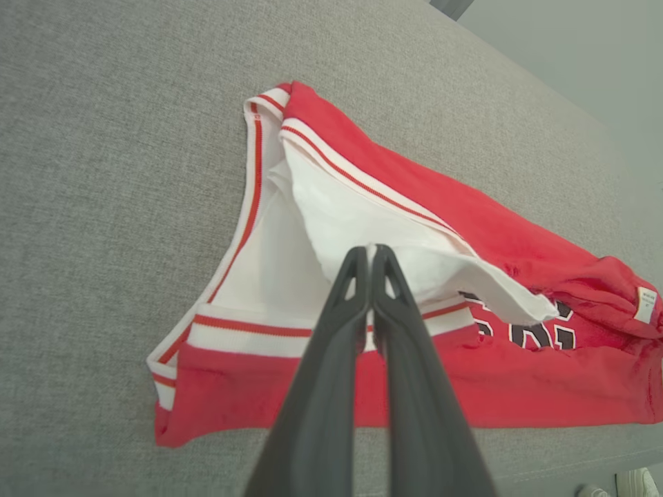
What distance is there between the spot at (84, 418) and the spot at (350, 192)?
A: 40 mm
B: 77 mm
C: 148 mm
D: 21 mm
C
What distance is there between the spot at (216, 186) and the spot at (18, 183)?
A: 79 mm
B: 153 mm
A
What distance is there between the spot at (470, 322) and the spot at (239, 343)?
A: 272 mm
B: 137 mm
B
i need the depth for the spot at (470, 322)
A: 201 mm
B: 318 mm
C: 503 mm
A
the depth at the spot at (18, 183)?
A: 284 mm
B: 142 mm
B
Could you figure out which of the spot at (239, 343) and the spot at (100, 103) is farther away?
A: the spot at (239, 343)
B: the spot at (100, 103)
B
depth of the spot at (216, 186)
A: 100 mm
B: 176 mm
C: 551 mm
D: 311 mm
B
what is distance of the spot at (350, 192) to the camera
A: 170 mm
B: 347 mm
A
